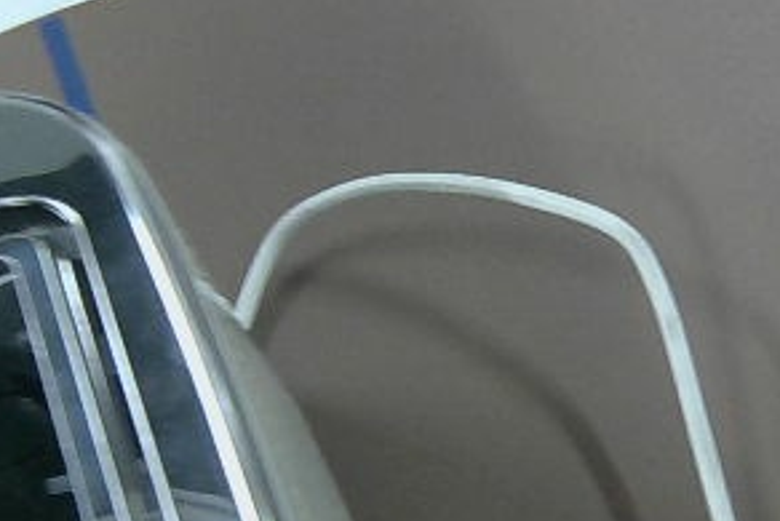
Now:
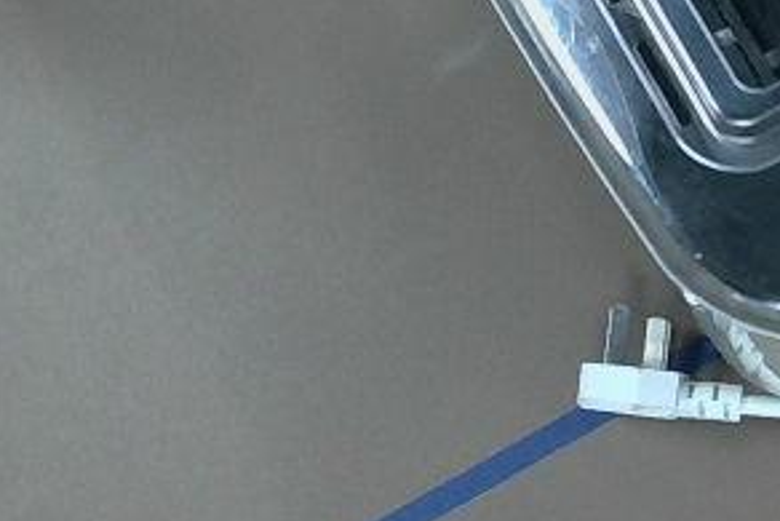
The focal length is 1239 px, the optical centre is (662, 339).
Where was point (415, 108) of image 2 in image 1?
out of view
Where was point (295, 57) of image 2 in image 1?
out of view
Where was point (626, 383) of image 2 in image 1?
out of view
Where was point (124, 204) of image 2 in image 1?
out of view
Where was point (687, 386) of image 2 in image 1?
out of view
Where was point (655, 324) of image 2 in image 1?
out of view
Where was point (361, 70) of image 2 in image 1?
out of view
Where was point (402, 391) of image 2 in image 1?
out of view
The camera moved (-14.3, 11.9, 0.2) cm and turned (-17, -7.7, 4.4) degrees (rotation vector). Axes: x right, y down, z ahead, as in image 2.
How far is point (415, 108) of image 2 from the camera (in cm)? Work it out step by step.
Same point in image 1: out of view, so can't triangulate
Depth by eye ≈ 46.4 cm
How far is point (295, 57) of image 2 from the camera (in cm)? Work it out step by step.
Same point in image 1: out of view, so can't triangulate
Depth by eye ≈ 47.4 cm
